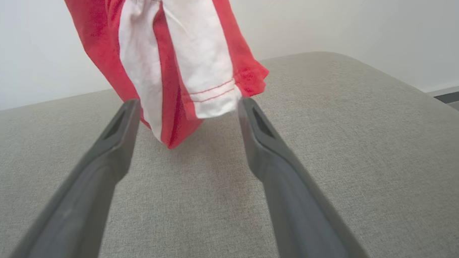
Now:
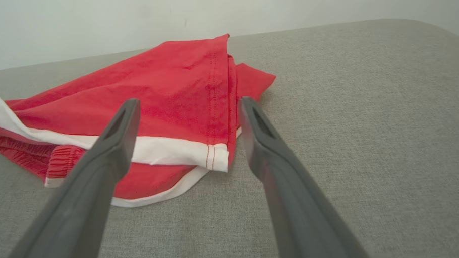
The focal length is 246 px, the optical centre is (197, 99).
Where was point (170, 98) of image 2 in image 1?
hidden
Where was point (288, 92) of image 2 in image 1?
[221, 122]
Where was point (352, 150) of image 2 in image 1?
hidden
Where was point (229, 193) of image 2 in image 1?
[168, 215]
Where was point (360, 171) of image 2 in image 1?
hidden
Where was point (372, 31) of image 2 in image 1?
[294, 64]
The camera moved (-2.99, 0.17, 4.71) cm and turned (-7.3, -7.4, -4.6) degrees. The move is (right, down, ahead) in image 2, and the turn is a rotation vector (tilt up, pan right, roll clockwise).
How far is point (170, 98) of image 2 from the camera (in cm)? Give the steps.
Same point in image 1: hidden, so can't triangulate
Depth ≈ 23.6 cm
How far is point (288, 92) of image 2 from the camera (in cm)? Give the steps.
Same point in image 1: (221, 122)
Lens distortion: small
Without the rotation = (221, 122) rotated by (7.3, 7.4, 4.6) degrees = (253, 94)
Disparity in x = 253 − 288 = -35 px
Pixels from centre = 253 − 197 = 56 px
Depth = (focal length × move right − pixels from centre × move ahead) / disparity = (246 × (-2.99) − 56 × 4.71) / (-35) = (-735.54 − 263.76) / (-35) = -999.3 / (-35) = 28.6 cm
